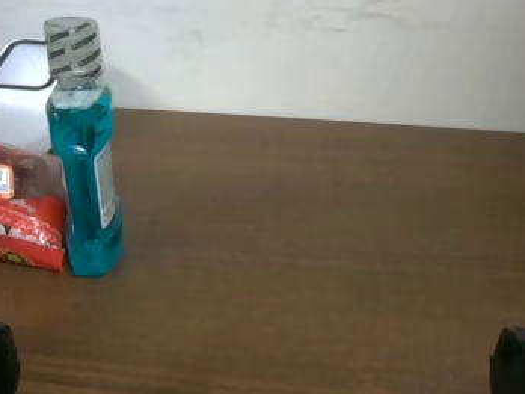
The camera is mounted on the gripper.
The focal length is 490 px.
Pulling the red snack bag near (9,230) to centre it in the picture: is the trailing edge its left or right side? Left.
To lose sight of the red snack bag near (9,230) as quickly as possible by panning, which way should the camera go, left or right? Right.
